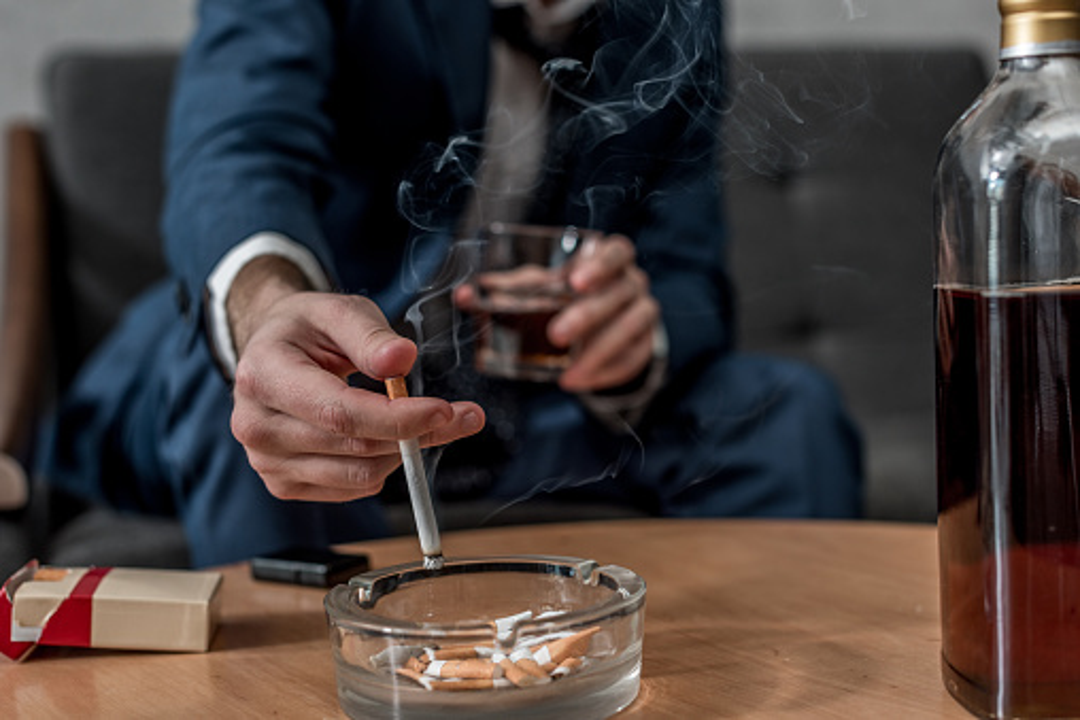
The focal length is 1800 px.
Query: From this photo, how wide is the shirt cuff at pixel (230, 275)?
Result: The span of the shirt cuff at pixel (230, 275) from edge to edge is 6.2 centimeters.
